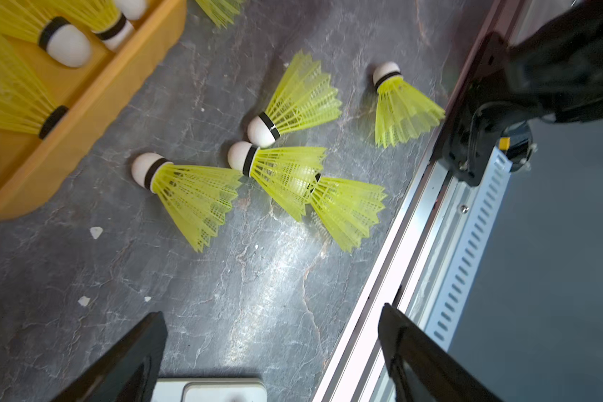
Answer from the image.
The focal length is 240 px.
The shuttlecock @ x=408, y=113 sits 211 millimetres from the gripper's fingertips.
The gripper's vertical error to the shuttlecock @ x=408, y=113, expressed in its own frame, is 44 millimetres up.
